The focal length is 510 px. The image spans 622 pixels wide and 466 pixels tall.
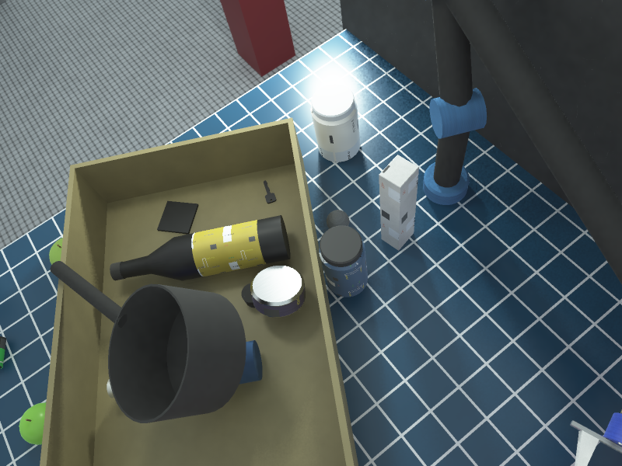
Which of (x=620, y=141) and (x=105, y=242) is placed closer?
(x=620, y=141)

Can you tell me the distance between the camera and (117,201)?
0.986 metres

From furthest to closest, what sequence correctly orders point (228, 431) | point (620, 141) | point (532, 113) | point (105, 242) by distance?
point (105, 242) > point (228, 431) > point (620, 141) > point (532, 113)

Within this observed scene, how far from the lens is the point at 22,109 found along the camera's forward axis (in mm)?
2503

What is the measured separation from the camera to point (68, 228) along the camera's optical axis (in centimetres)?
82.6

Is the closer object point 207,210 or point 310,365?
point 310,365

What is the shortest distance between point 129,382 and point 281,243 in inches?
11.88

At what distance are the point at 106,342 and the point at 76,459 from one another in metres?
0.189

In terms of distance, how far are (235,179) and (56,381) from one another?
1.509 feet

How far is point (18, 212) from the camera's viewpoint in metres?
2.199

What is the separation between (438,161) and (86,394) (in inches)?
26.02

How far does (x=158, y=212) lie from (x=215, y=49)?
5.878ft

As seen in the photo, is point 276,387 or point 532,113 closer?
point 532,113

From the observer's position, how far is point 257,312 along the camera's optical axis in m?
0.836

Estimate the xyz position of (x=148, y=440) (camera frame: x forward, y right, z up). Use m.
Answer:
(0.764, -0.245, -0.314)

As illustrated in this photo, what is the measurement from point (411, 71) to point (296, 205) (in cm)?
36.5

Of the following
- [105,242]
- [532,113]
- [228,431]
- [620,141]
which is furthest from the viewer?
[105,242]

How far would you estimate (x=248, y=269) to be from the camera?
2.876 feet

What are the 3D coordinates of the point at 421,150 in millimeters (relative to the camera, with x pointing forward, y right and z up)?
(947, 207, 155)

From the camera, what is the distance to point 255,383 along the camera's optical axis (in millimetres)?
782

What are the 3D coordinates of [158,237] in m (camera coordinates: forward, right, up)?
(0.934, -0.282, -0.008)

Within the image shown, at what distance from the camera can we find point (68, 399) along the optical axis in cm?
72.8

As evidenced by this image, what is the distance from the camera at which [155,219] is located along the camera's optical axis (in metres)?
0.954
